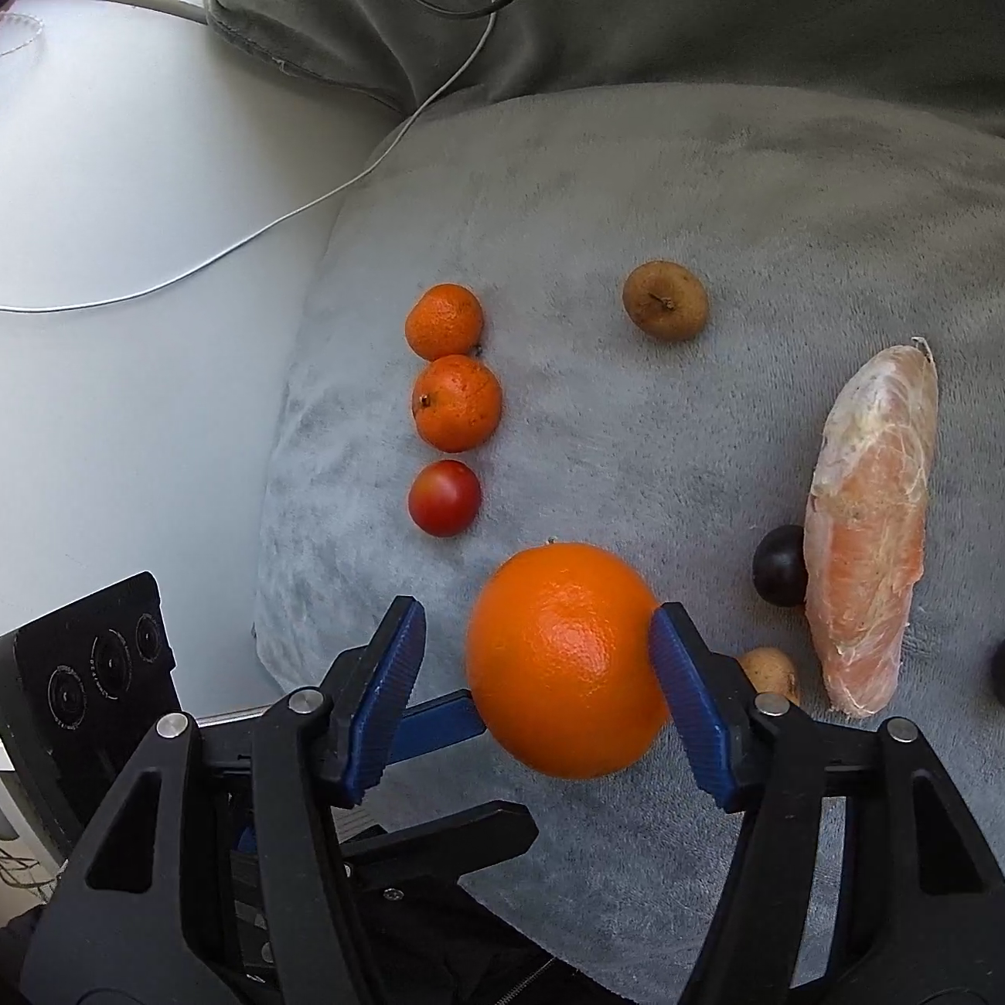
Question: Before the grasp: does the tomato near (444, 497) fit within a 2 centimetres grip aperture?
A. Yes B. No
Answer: B.

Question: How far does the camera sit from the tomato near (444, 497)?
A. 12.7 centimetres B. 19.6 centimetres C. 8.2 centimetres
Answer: B.

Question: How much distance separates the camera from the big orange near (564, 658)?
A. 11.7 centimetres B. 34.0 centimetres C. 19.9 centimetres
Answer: A.

